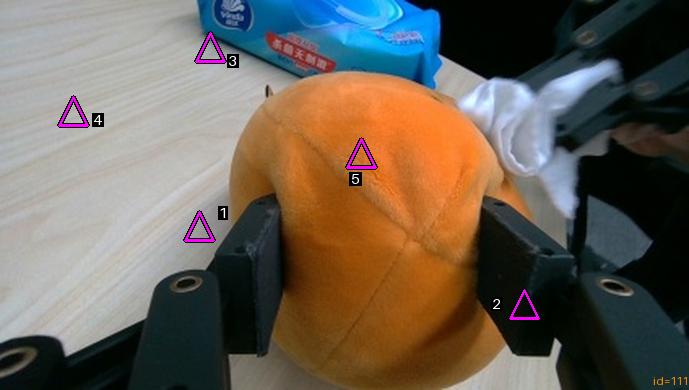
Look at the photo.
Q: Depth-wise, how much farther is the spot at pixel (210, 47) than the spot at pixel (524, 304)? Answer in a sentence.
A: The spot at pixel (210, 47) is 220 millimeters farther back.
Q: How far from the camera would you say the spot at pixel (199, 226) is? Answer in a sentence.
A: The spot at pixel (199, 226) sits about 176 millimeters away.
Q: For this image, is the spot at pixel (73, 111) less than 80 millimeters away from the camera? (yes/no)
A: no
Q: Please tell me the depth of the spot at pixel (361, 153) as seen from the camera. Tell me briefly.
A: 84 millimeters.
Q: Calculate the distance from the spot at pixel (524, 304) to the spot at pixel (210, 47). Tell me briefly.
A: 301 millimeters or so.
